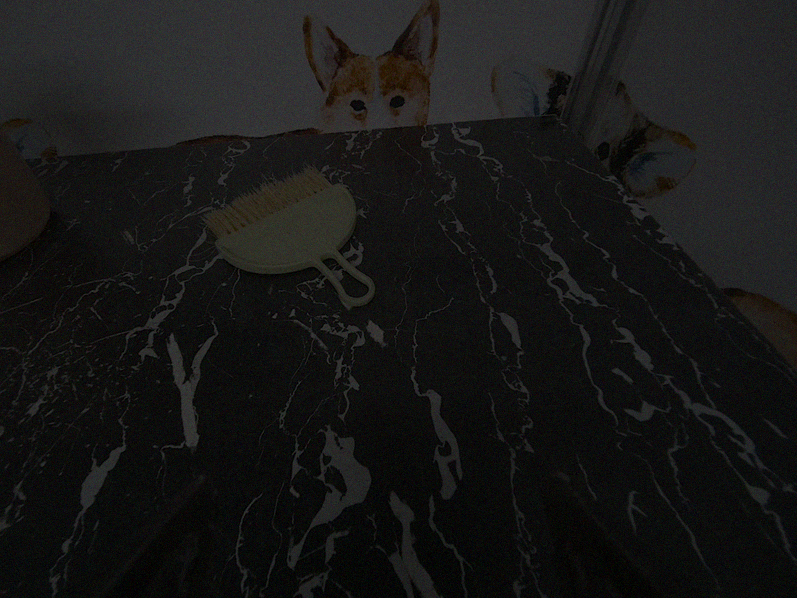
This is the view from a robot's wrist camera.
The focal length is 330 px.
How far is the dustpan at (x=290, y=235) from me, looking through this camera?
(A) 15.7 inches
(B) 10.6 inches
B

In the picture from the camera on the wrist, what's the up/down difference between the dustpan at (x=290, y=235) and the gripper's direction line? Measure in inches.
up 0.5 inches

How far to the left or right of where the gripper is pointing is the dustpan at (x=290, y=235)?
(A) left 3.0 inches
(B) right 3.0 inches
A

